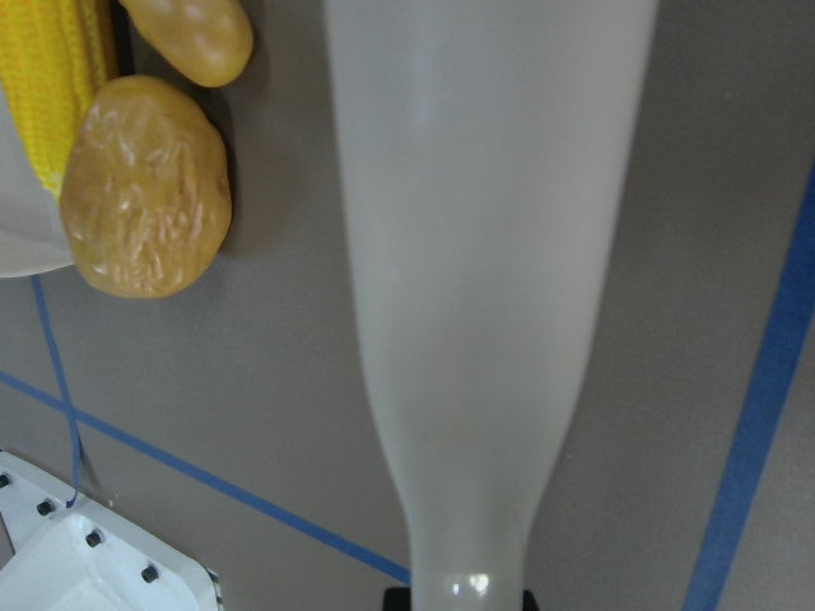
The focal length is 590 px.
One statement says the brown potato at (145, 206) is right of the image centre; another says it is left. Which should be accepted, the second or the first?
The second.
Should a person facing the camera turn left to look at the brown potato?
No.
